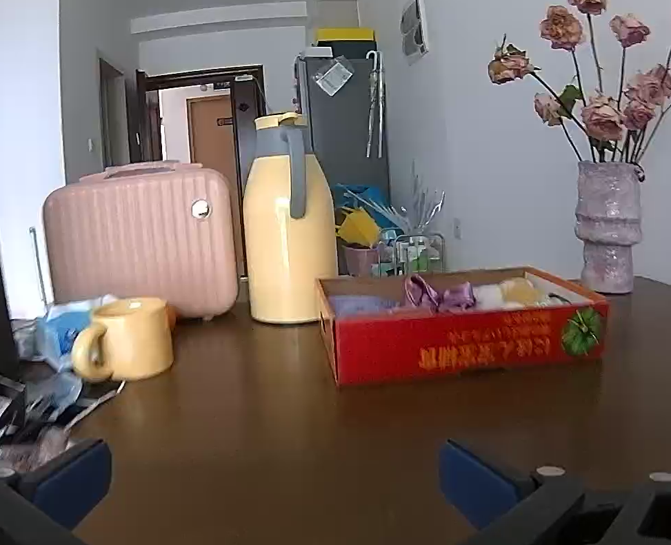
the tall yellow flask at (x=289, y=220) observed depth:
0.729 m
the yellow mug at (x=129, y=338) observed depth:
0.544 m
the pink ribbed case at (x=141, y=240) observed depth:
0.740 m
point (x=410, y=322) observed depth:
0.508 m
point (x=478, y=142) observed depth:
1.962 m
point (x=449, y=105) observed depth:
2.212 m
